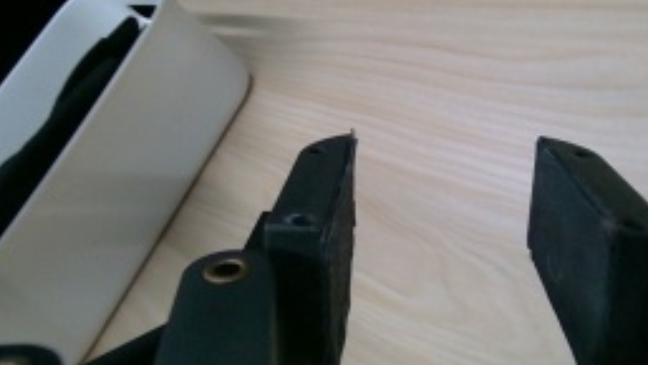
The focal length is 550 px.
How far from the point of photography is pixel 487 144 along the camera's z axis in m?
0.270

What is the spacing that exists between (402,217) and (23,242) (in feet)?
0.716

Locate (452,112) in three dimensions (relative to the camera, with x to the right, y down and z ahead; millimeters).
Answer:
(71, -39, 294)

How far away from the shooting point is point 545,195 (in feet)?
0.299

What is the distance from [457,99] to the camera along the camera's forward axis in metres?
0.296

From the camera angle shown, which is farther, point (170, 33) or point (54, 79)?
point (54, 79)

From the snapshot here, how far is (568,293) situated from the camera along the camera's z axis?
0.082 m

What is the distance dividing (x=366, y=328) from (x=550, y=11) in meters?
0.193

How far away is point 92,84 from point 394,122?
0.639ft

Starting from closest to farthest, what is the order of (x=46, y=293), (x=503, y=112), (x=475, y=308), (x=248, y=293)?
(x=248, y=293)
(x=475, y=308)
(x=503, y=112)
(x=46, y=293)

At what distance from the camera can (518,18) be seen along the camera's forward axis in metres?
0.294

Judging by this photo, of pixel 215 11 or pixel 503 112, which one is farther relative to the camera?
pixel 215 11

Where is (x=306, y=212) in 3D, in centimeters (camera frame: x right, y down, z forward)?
(-0.2, 0.4, 7.7)

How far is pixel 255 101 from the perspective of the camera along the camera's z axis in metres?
0.421

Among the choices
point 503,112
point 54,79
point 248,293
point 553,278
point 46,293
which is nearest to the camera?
point 248,293

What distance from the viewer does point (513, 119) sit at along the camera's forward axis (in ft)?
0.875

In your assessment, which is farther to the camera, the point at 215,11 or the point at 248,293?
the point at 215,11

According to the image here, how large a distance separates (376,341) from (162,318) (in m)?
0.168

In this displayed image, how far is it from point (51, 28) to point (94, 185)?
0.216 meters

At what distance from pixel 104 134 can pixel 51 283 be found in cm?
9.6

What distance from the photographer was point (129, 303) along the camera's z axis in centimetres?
40.2

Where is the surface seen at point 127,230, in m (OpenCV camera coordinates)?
(-0.129, 0.031, 0.386)

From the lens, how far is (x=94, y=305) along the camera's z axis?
0.388 m
